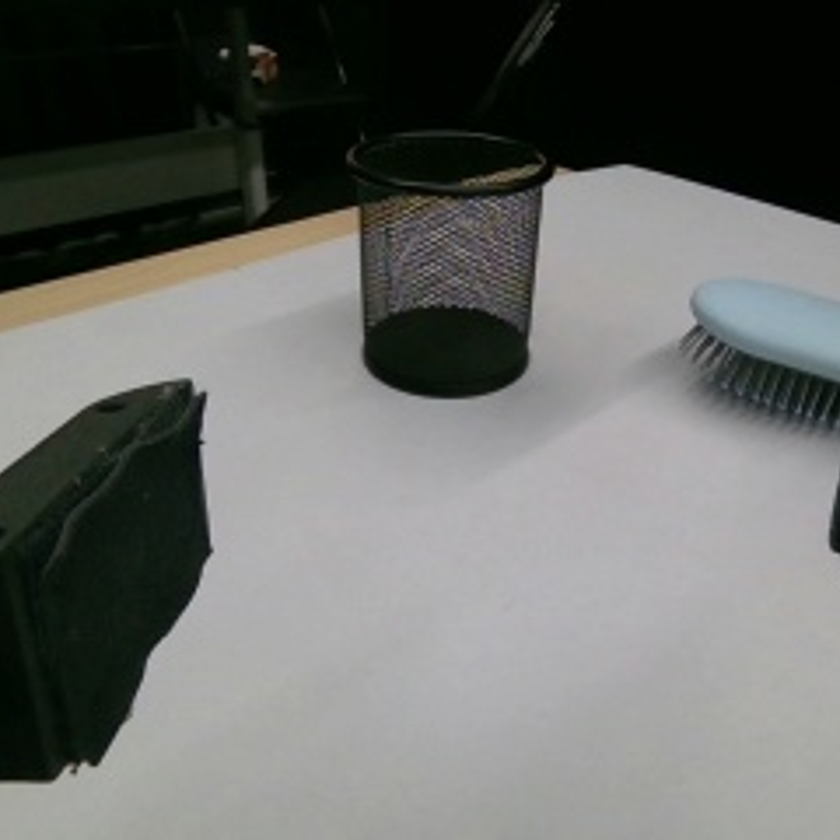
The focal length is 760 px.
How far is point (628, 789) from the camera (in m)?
0.198
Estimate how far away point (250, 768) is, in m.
0.198
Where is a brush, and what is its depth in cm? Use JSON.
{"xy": [813, 351], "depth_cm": 32.8}
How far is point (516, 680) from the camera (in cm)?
22.5
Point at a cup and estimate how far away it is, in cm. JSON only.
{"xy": [449, 264], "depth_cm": 31.5}
